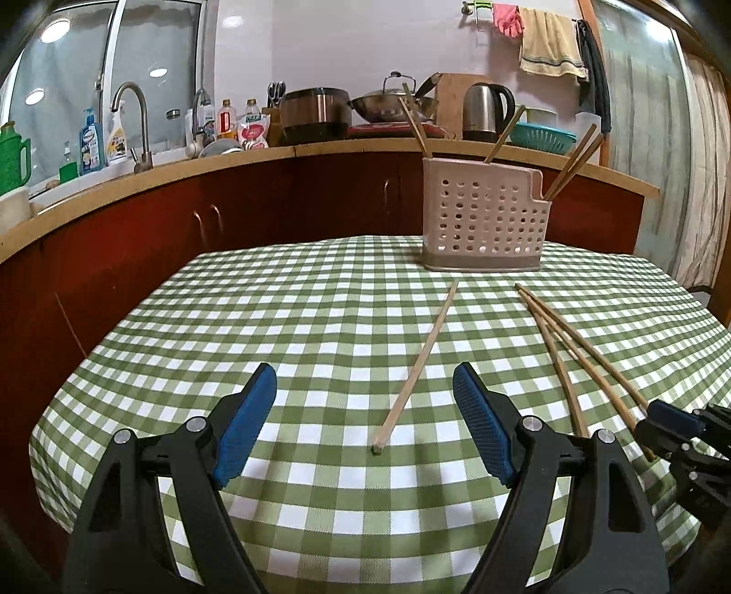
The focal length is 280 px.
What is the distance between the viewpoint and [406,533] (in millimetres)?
103

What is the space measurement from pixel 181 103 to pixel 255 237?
1.032m

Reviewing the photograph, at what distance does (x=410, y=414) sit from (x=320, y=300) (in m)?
0.175

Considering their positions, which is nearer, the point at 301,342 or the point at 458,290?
the point at 301,342

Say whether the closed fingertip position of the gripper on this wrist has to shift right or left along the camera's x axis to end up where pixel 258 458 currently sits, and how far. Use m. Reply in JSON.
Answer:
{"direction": "left", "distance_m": 0.065}

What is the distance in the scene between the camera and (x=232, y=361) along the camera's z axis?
220mm

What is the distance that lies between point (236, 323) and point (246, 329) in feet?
0.063

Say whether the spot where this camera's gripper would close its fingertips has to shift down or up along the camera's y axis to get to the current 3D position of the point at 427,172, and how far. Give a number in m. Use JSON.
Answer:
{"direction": "up", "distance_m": 0.186}

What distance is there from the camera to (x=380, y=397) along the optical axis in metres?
0.189

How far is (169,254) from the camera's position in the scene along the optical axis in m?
0.504

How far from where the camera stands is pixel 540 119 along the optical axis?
746mm

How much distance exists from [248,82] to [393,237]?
54.72 inches

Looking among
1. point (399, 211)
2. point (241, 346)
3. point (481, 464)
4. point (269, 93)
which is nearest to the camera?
point (481, 464)

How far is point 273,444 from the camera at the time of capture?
15.3 cm

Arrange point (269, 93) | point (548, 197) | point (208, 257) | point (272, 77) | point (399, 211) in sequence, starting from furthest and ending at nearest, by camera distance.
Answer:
point (272, 77) → point (269, 93) → point (399, 211) → point (208, 257) → point (548, 197)

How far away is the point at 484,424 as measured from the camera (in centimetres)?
8.2

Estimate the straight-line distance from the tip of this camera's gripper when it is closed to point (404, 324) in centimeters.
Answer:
14.2

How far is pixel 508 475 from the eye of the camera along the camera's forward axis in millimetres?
58

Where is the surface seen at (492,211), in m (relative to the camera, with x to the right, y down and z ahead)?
(0.162, -0.106, 0.322)

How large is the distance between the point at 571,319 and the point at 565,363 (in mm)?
85

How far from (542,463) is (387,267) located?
339mm

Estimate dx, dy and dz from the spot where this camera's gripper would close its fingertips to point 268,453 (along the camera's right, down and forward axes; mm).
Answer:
(-60, 64, 17)

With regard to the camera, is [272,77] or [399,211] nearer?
[399,211]

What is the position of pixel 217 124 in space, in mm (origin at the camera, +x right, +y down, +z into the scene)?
(-631, -727, 915)

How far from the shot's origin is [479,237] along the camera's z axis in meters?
0.341

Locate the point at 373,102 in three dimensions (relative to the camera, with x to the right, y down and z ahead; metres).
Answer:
(0.026, -0.668, 0.813)

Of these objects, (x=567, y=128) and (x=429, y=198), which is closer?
(x=429, y=198)
